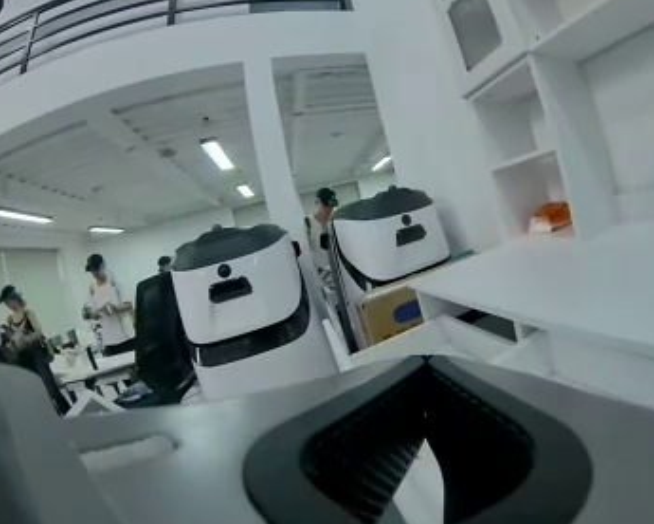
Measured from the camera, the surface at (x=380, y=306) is 98.4cm away.
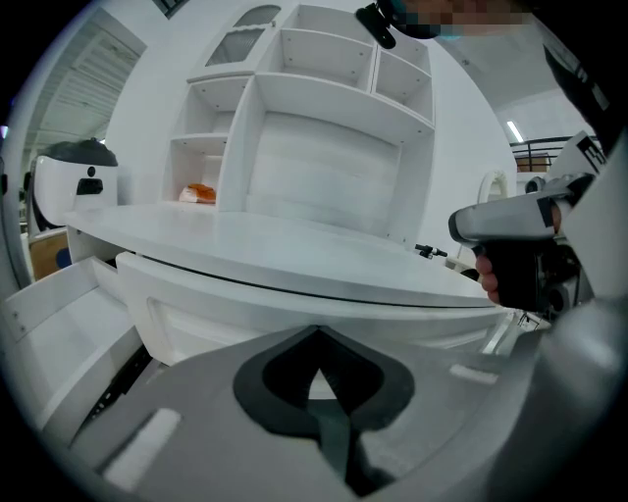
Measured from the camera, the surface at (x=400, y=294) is 11.9cm away.
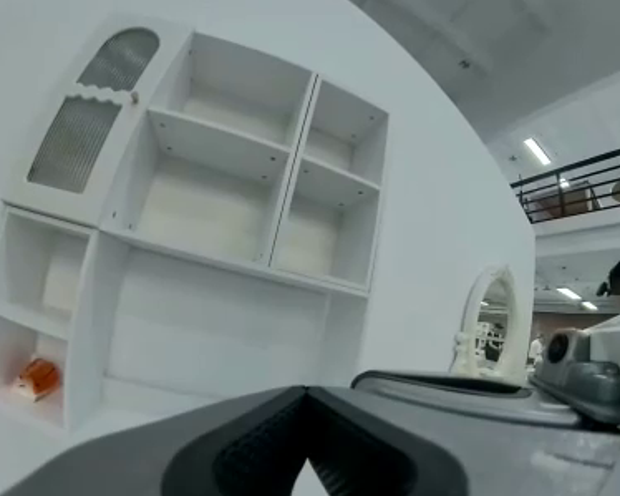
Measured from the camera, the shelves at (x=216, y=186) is 75.2cm away.
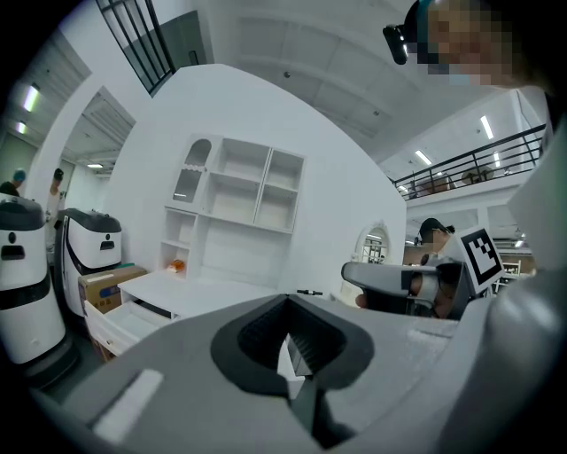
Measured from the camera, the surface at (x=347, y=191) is 127.1cm away.
